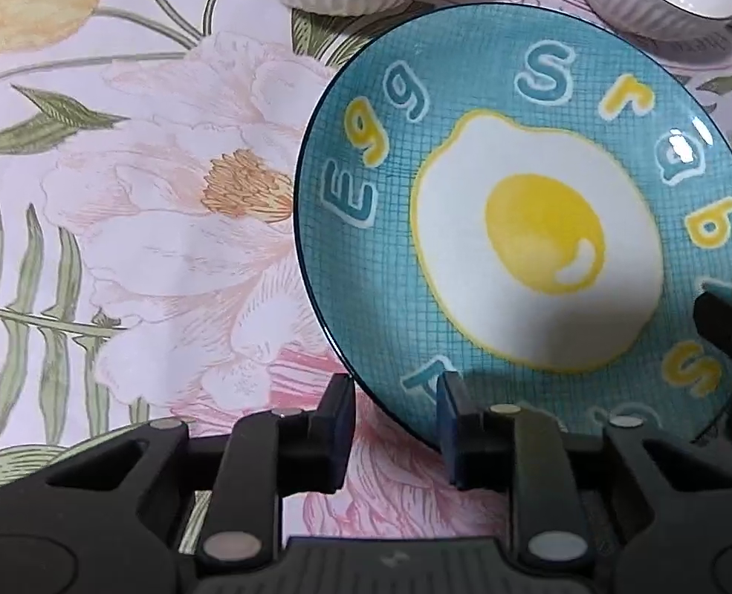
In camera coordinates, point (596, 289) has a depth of 20.9 cm.
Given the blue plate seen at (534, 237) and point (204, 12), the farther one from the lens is point (204, 12).
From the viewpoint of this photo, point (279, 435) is 9.9 cm away.
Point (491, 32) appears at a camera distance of 21.6 cm.
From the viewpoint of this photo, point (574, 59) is 22.5 cm away.
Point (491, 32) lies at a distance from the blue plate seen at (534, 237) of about 9.2 cm.
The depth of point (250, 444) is 9.2 cm.
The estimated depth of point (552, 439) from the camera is 9.2 cm.
